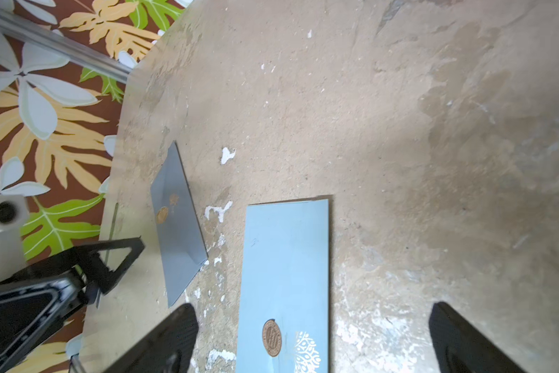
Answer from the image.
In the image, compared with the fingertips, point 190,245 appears higher.
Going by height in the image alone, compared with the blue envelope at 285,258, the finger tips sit lower.
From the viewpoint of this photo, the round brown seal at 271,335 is 212 millimeters away.
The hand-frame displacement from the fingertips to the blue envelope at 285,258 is 24 millimeters left, 66 millimeters down and 100 millimeters forward.
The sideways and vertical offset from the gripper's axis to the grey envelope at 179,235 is 195 millimeters left and 134 millimeters down.
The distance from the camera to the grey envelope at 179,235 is 348 millimeters.
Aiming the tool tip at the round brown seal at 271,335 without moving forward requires 36 millimeters left and 122 millimeters down.
